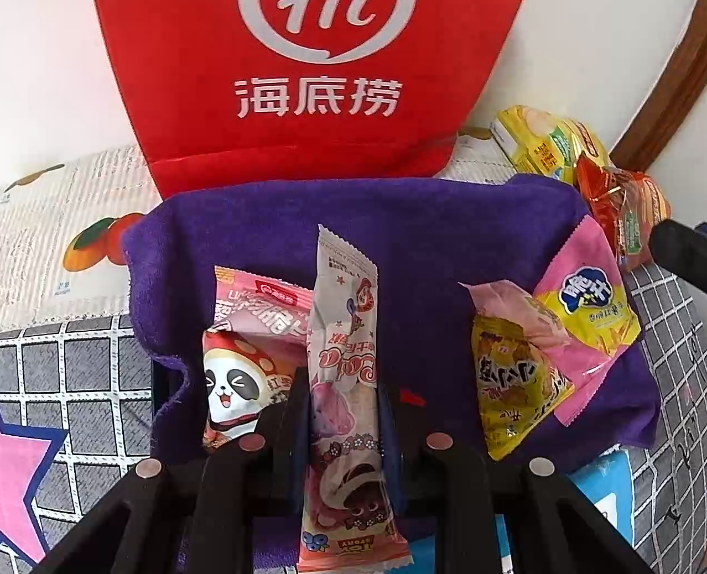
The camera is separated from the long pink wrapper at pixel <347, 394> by 0.102m.
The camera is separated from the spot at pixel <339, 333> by 0.111m.
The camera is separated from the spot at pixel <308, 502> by 0.086m.
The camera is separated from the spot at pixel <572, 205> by 0.249m.
